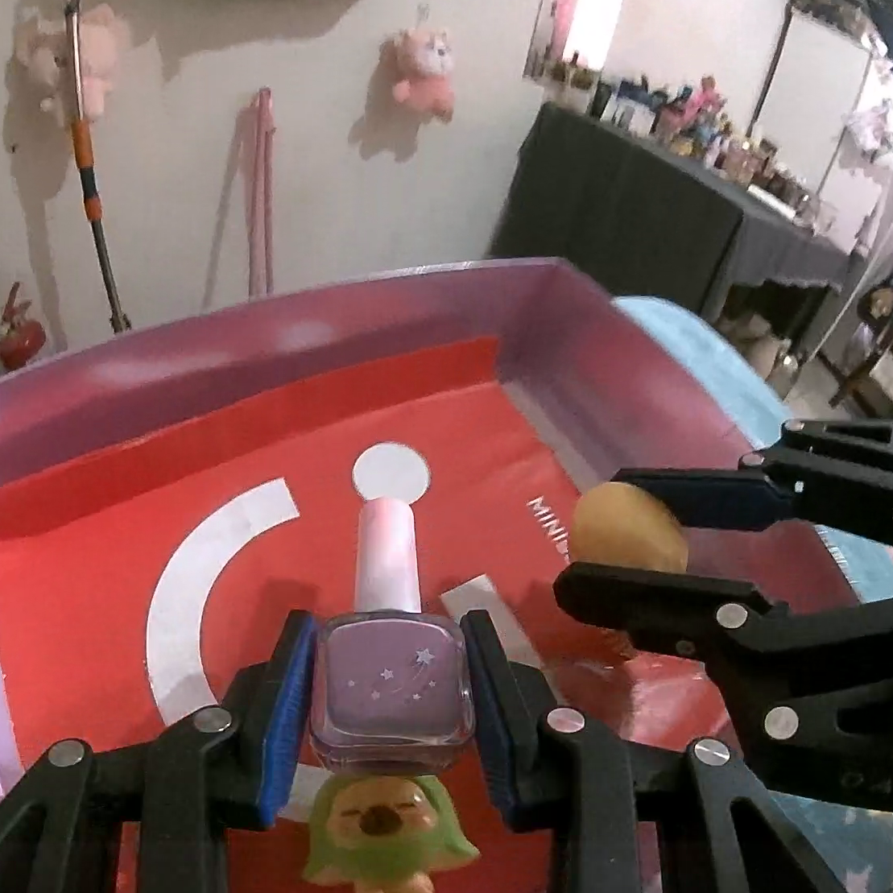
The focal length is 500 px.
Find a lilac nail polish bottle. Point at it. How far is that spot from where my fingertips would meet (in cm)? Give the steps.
Where the fingertips would meet: pixel (384, 628), depth ≈ 13.1 cm
Lilac nail polish bottle: pixel (391, 706), depth ≈ 9.7 cm
Forward = object depth - fingertip depth = 9.7 - 13.1 = -3.4 cm
Right of the fingertips ≈ 0.2 cm
Down from the fingertips ≈ 0.8 cm
Total distance = √(forward² + right² + down²) = √((-3.4)² + 0.2² + 0.8²) = 3.5 cm
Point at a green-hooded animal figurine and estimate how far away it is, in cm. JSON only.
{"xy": [378, 833], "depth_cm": 10.3}
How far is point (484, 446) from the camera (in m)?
0.224
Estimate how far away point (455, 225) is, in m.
1.281
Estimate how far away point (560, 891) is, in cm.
4.6
